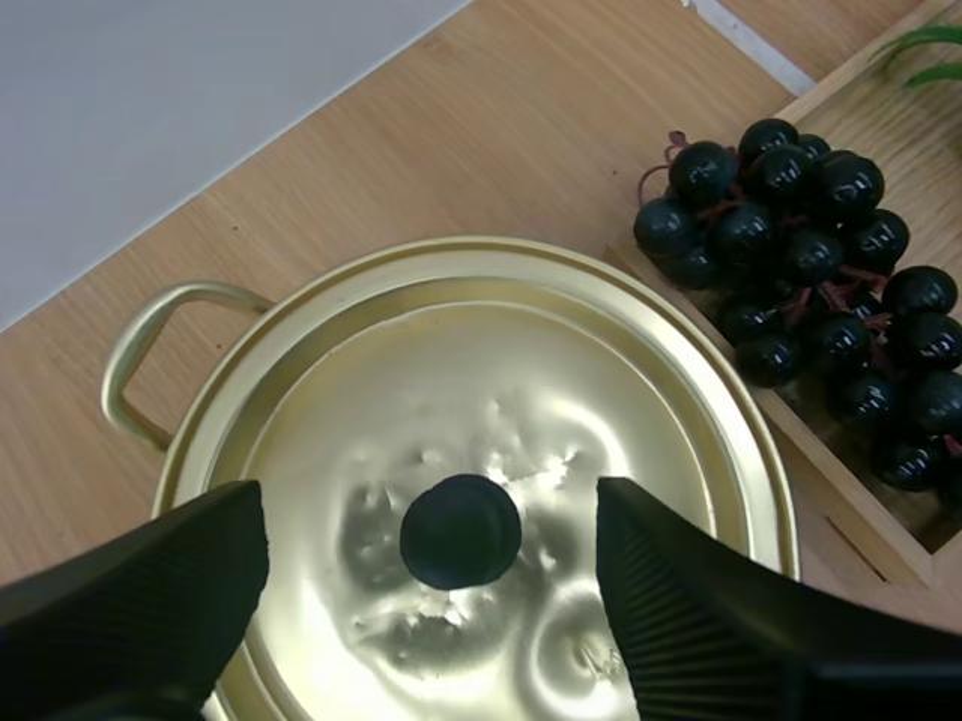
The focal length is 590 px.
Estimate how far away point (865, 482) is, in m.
0.211
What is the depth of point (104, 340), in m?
0.255
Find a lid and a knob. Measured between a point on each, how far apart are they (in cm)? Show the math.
Lid: at (496, 392), depth ~ 16.4 cm
Knob: at (459, 529), depth ~ 12.8 cm
Offset across the image ~ 2.9 cm
Depth offset = 16.4 - 12.8 = 3.6 cm
Distance = sqrt(offset across the image**2 + depth offset**2) = sqrt(2.9**2 + 3.6**2) = 4.6 cm
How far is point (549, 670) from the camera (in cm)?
14.4
